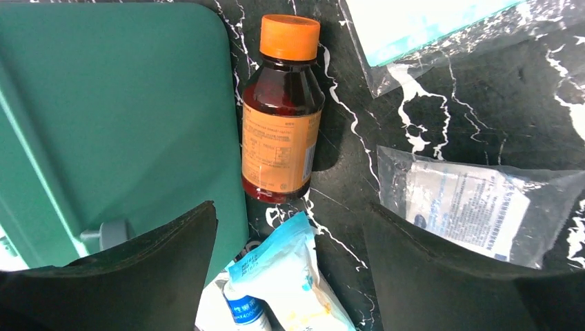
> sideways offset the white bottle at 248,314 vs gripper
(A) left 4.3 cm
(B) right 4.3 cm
A
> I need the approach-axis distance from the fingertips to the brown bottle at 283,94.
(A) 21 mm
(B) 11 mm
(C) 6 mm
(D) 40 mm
D
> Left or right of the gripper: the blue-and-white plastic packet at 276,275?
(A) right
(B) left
B
